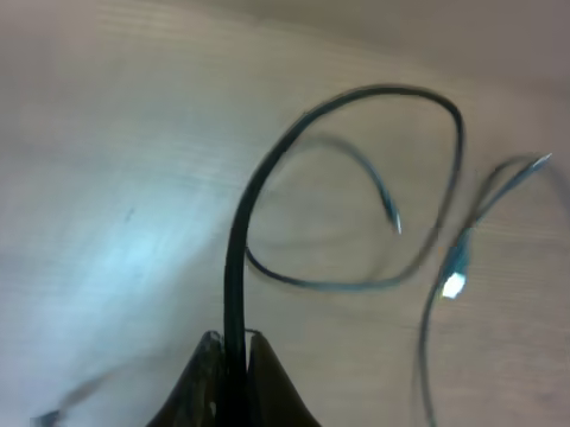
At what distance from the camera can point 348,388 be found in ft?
1.11

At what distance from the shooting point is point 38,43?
302mm

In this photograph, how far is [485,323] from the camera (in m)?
0.38

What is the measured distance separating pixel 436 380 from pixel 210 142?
0.29m

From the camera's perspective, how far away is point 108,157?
30.7 centimetres

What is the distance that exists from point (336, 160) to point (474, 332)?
205mm

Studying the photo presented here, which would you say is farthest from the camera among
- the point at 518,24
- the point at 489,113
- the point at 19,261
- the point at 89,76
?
the point at 489,113

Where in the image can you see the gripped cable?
[344,100]

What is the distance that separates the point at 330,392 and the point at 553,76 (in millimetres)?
395

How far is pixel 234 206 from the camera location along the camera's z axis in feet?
1.08

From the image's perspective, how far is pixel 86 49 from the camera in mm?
312

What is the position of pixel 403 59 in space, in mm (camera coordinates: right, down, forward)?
(115, -151, 390)

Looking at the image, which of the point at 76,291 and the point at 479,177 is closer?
the point at 76,291

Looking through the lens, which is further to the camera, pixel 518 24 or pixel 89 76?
pixel 518 24

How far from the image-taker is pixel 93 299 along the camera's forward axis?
292 millimetres

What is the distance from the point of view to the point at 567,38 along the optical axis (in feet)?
1.23

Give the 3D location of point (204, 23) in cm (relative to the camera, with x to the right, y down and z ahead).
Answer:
(-7.3, -17.3, 34.2)

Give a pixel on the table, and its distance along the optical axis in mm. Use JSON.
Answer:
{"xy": [24, 178], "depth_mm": 288}

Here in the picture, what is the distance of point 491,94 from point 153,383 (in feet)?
1.38
